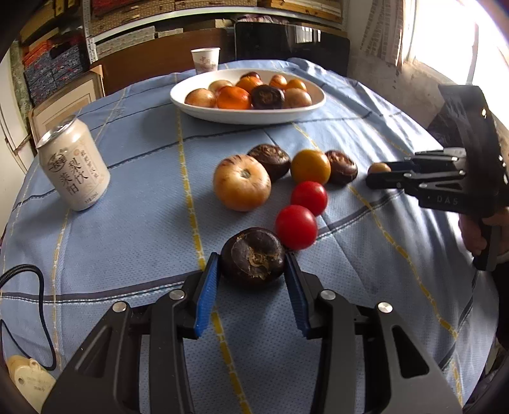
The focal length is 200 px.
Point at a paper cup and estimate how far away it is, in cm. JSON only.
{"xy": [205, 58], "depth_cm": 35.9}
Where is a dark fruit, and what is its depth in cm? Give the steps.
Pixel: (253, 255)
Opposite edges: (220, 257), (284, 257)
Apparent size = 284 - 220 = 64 px
True size ≈ 3.8 cm
Distance = focal length · true size / apparent size = 200 · 3.8 / 64 = 11.9 cm
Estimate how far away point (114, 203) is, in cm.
16.3
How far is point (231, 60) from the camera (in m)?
1.012
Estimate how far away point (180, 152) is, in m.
0.209
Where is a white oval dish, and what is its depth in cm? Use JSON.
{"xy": [250, 117], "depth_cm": 20.8}
